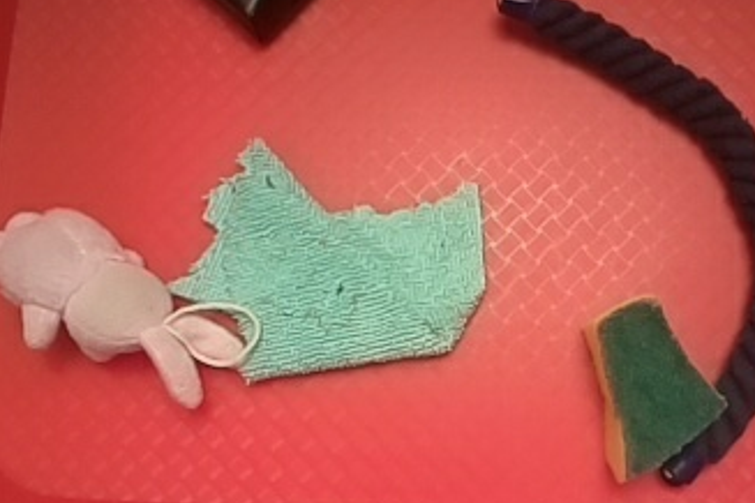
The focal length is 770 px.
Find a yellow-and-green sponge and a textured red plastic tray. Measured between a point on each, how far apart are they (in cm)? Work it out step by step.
Yellow-and-green sponge: at (649, 384), depth ≈ 27.3 cm
Textured red plastic tray: at (432, 474), depth ≈ 28.5 cm
Gap across the image ≈ 8.5 cm
Depth gap = 28.5 − 27.3 = 1.2 cm
Distance = √(gap across the image² + depth gap²) = √(8.5² + 1.2²) = 8.6 cm
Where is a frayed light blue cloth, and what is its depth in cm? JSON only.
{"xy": [349, 268], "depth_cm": 28.6}
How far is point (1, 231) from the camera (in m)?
0.272
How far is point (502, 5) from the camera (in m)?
0.290
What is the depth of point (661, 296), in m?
0.286
